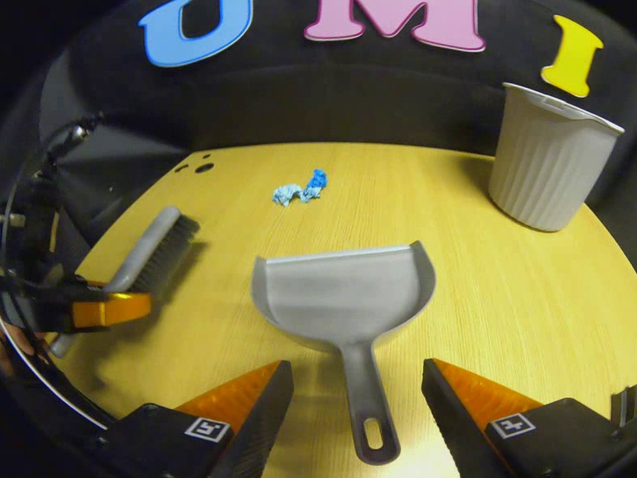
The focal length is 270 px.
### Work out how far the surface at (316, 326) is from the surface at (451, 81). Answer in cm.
58

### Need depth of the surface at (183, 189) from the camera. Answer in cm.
53

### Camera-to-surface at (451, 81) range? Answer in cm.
41

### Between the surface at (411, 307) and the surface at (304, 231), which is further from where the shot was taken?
surface at (304, 231)

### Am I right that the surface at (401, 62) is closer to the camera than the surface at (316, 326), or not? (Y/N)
N

